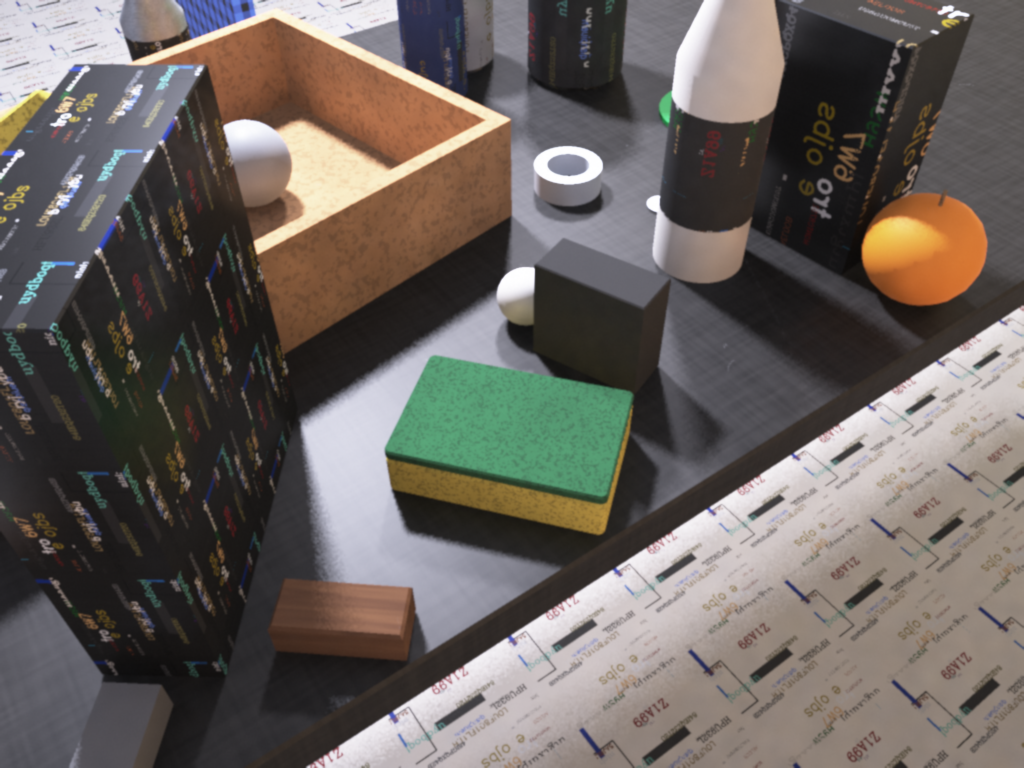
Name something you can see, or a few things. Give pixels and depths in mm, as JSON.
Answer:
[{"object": "block", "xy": [343, 619], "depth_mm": 392}]

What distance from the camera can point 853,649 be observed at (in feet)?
4.128

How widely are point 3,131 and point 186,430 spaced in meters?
0.295

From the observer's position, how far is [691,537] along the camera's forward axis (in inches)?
54.88

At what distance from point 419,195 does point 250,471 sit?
0.719ft

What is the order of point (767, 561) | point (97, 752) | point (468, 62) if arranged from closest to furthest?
point (97, 752), point (468, 62), point (767, 561)

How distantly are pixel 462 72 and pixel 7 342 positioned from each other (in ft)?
1.825

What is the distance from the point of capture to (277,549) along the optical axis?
0.444m

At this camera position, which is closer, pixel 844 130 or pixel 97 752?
pixel 97 752

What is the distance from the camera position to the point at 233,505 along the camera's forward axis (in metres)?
0.403

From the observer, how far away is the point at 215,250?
1.235ft

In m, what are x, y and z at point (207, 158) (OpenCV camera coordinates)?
(-0.124, -0.092, 0.366)

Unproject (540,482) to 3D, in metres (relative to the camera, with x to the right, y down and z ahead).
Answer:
(0.014, 0.047, 0.432)

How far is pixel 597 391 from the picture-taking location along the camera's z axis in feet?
1.555

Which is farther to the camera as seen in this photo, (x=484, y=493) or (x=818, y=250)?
(x=818, y=250)

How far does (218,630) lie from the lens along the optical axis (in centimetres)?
38.6

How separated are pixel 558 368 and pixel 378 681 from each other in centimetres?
21.4

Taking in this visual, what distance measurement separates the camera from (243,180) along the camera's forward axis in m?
0.610
